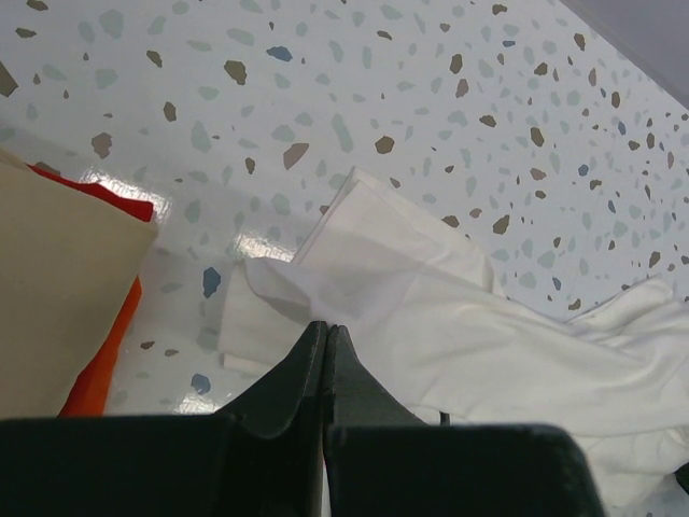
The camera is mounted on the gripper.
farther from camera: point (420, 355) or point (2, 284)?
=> Point (420, 355)
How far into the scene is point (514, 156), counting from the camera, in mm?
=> 409 millimeters
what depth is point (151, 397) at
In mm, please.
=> 287 millimeters
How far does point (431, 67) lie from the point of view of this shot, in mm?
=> 376 millimeters
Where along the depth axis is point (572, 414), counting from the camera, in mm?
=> 401 millimeters
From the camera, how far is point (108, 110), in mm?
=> 280 millimeters
